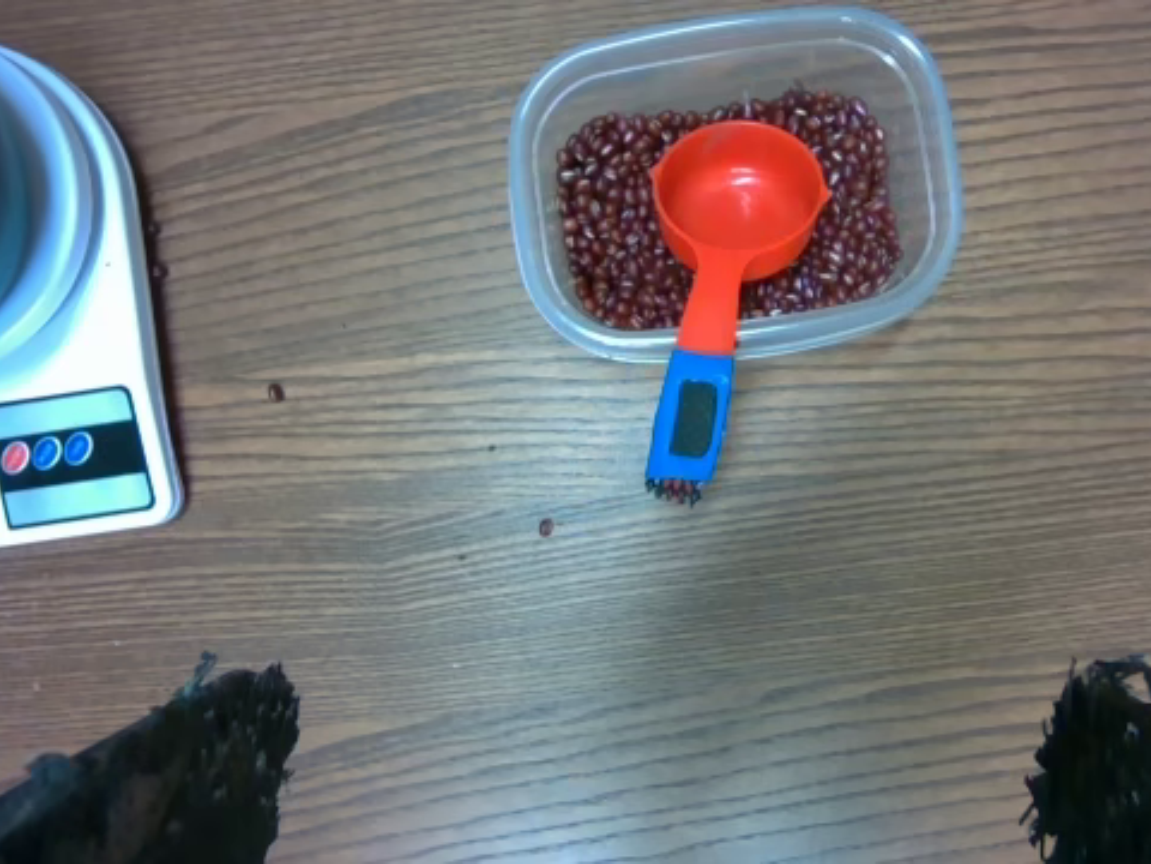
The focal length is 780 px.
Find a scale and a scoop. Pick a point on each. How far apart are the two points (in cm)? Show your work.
Scale: pixel (46, 464), depth ≈ 34.0 cm
Scoop: pixel (739, 190), depth ≈ 31.4 cm
Offset in the image plane ≈ 32.3 cm
Depth offset = 34.0 - 31.4 = 2.6 cm
Distance = √(offset in the image plane² + depth offset²) = √(32.3² + 2.6²) = 32.4 cm
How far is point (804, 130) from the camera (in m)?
0.317
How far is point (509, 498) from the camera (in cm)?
35.3
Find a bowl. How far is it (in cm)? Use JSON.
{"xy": [696, 63], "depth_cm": 28.9}
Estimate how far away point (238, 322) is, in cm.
35.7
